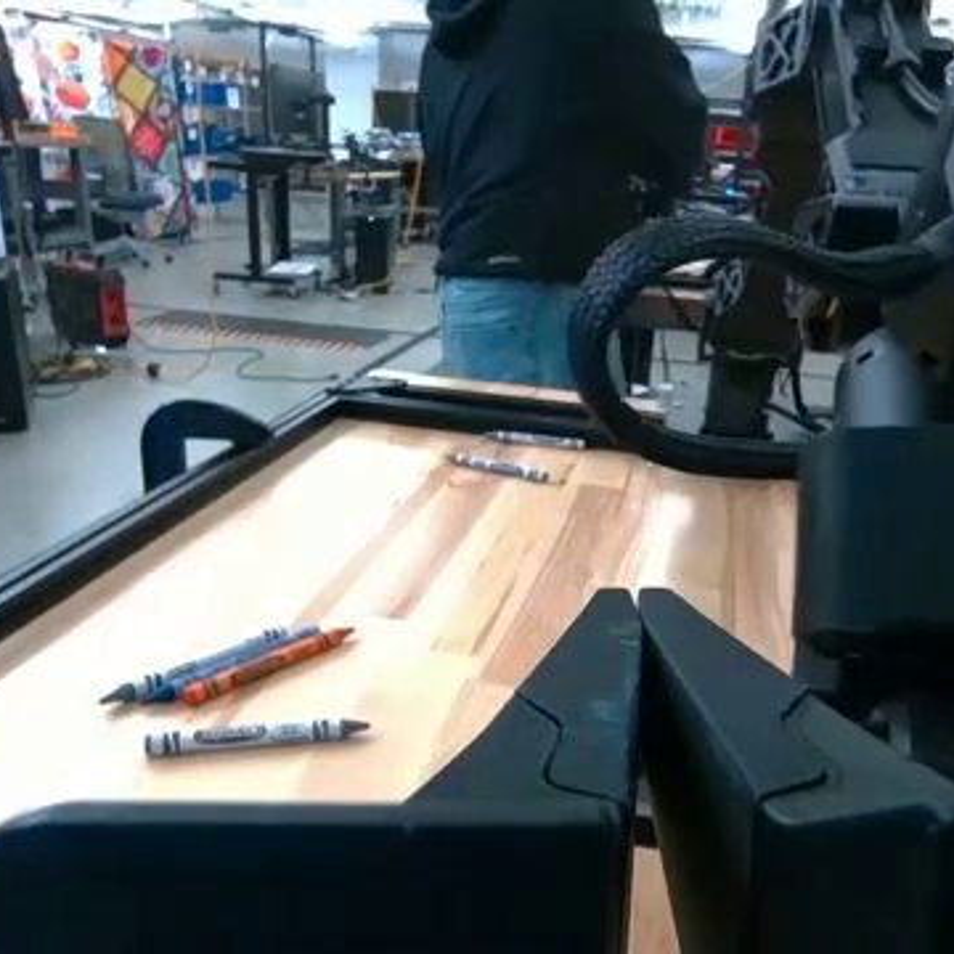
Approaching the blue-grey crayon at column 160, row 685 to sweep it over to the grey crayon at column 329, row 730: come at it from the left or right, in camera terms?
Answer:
left
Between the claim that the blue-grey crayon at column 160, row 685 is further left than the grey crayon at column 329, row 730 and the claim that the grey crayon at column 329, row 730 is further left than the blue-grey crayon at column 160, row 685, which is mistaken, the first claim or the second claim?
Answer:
the second claim
